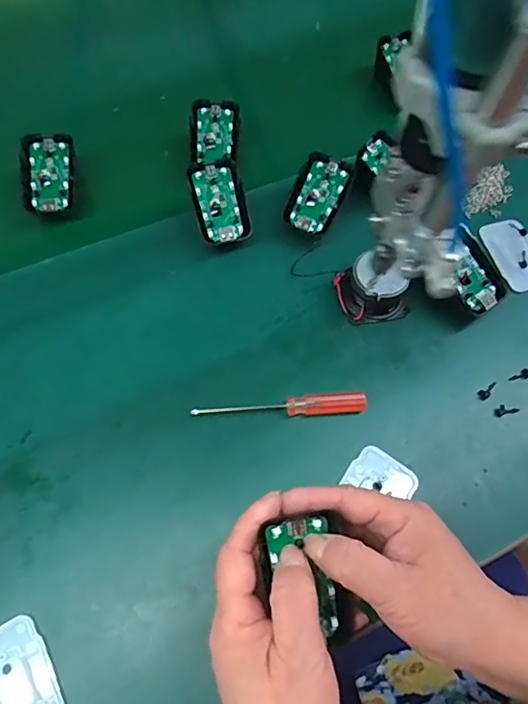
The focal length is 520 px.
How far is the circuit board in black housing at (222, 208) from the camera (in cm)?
43.1
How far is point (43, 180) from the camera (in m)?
0.439
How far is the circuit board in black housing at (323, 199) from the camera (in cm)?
44.2
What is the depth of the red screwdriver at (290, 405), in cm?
37.7
